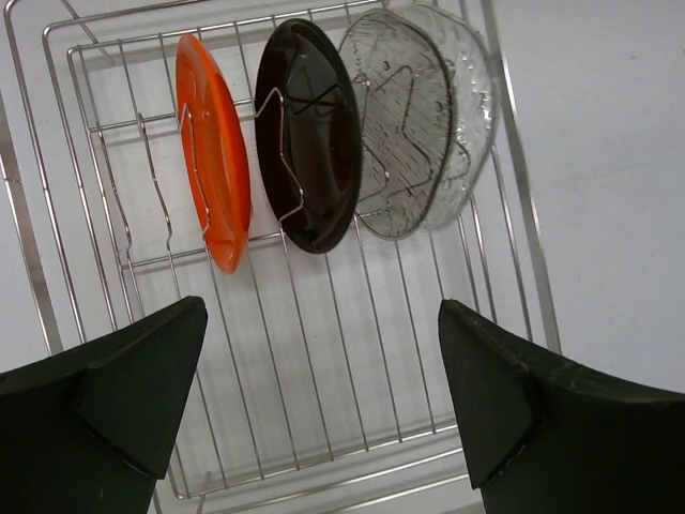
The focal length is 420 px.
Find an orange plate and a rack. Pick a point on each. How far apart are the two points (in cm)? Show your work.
Orange plate: pixel (200, 86), depth ≈ 23.6 cm
Rack: pixel (319, 369), depth ≈ 36.8 cm
Offset in the image plane ≈ 20.4 cm
Depth offset = 36.8 - 23.6 = 13.2 cm
Straight-line distance = sqrt(offset in the image plane^2 + depth offset^2) = sqrt(20.4^2 + 13.2^2) = 24.3 cm
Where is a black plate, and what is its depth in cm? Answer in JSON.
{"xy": [301, 64], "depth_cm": 25.4}
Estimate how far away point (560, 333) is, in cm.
39.1
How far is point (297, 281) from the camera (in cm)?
36.3
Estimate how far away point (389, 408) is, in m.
0.376
